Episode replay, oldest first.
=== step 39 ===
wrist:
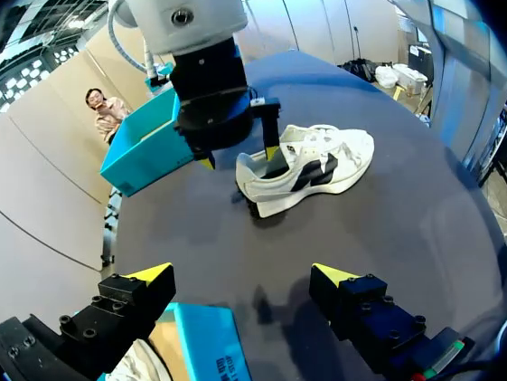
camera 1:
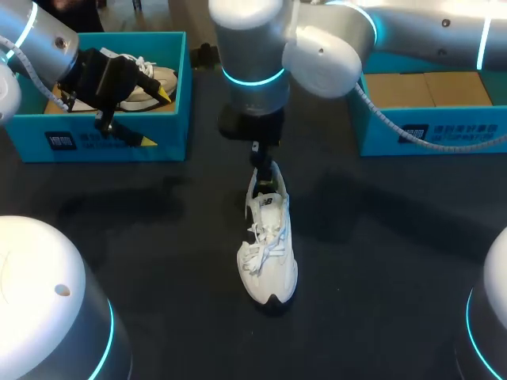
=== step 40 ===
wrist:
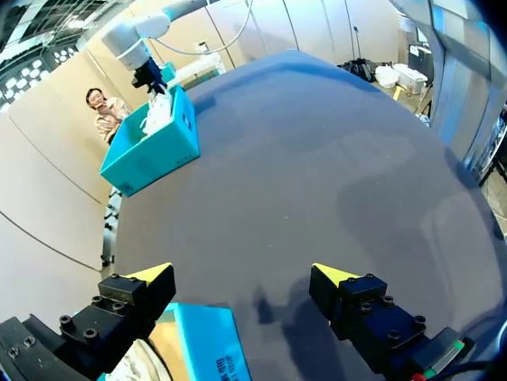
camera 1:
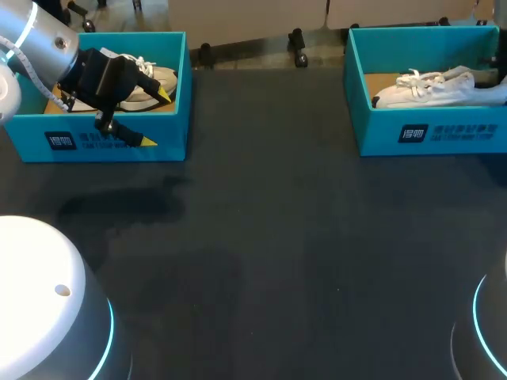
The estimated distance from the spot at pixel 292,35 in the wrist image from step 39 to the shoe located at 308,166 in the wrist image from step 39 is 2.247 m.
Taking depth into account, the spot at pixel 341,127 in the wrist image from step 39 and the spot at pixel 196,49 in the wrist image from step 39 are 0.418 m apart.
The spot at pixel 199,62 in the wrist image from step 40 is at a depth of 1.604 m.
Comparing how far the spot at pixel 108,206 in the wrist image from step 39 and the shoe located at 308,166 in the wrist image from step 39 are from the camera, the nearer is the shoe located at 308,166 in the wrist image from step 39.
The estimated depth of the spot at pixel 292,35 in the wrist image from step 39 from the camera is 1.640 m.
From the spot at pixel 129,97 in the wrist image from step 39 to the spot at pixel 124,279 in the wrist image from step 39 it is 3.034 m.
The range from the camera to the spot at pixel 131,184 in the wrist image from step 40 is 0.517 m.
